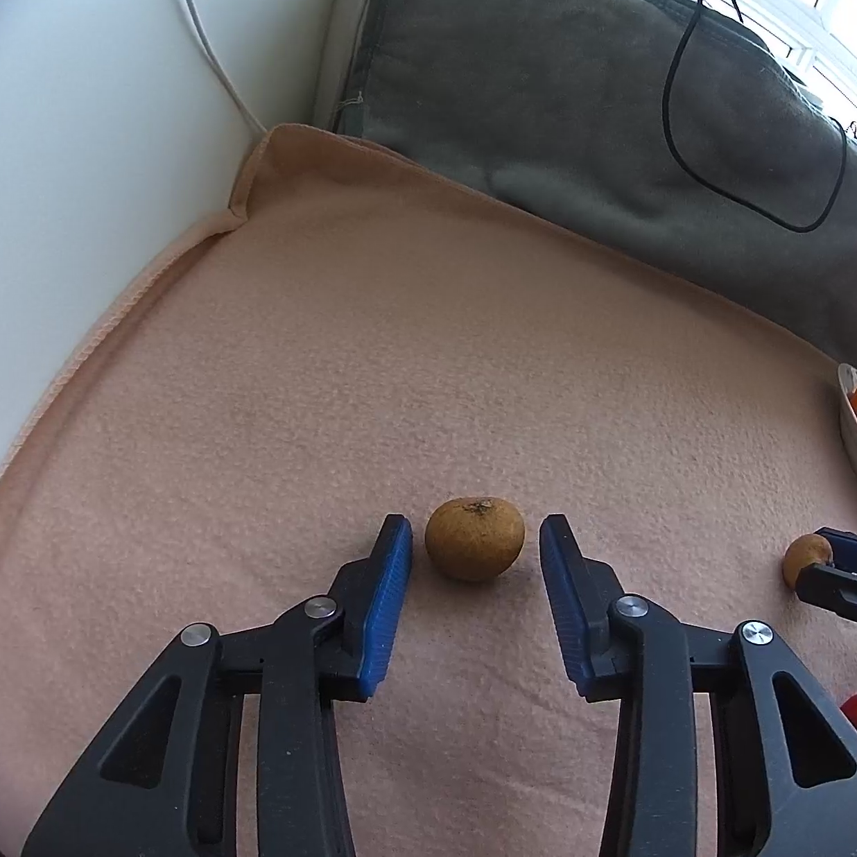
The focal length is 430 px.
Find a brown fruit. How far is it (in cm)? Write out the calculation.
Position in the image: (475, 540)
Edge pixels: (423, 540), (525, 540)
Span in pixels = 525 − 423 = 102 px
Physical span ≈ 2.8 cm
Depth = focal length × physical span / span in pixels = 430 × 2.8 / 102 = 11.8 cm
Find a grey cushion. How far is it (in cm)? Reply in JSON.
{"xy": [554, 95], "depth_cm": 20.6}
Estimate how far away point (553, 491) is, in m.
0.15
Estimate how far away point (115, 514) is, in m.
0.09
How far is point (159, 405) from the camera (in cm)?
12.0
